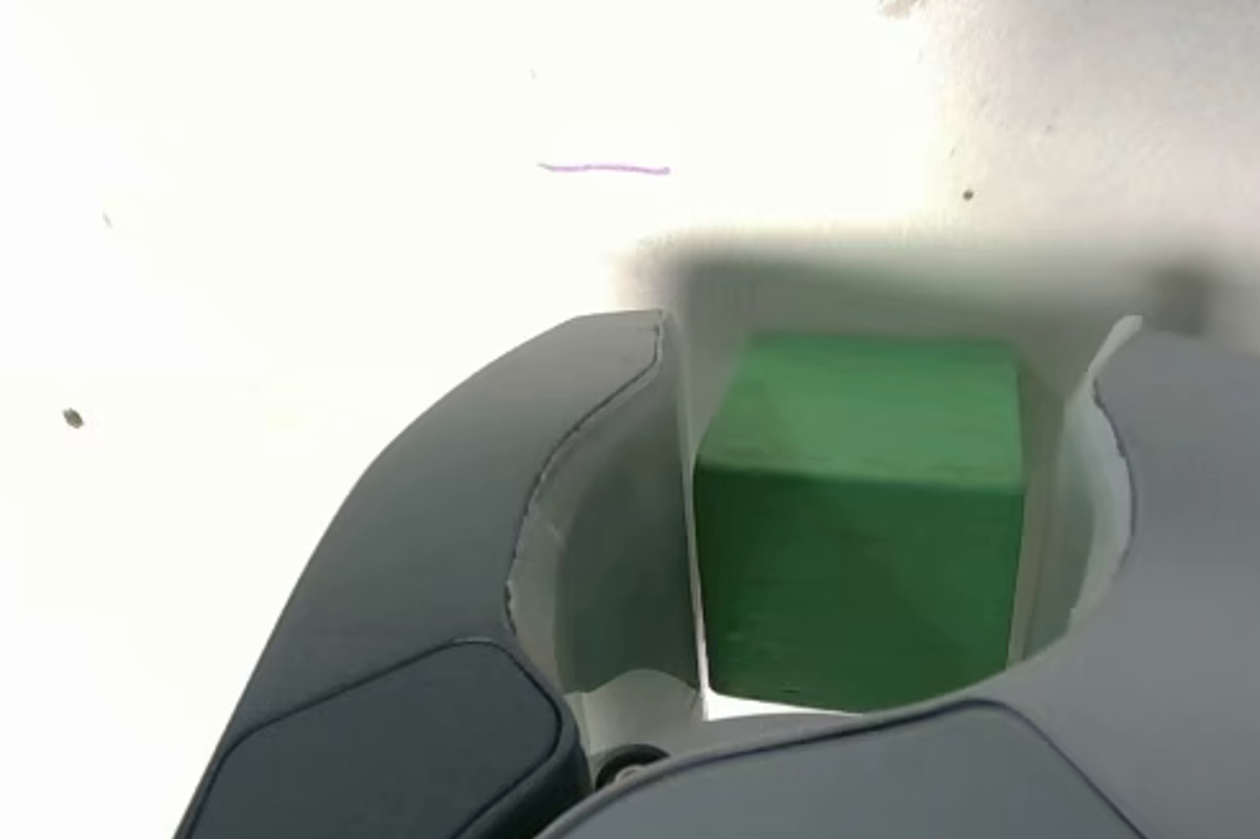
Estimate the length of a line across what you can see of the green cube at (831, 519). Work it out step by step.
Real size ~ 4.0 cm
Edges: (697, 512), (1022, 530)
Size in pixels = sqrt((1022 - 697)**2 + (530 - 512)**2) = 325 px
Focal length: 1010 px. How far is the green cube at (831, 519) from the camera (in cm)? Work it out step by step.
Distance = focal length * real size / size in pixels = 1010 * 4.0 / 325 = 12.4 cm
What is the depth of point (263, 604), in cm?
22.3
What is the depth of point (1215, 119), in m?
0.127
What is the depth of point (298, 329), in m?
0.181
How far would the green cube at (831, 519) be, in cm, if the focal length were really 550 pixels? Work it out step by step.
Distance = focal length * real size / size in pixels = 550 * 4.0 / 325 = 6.8 cm
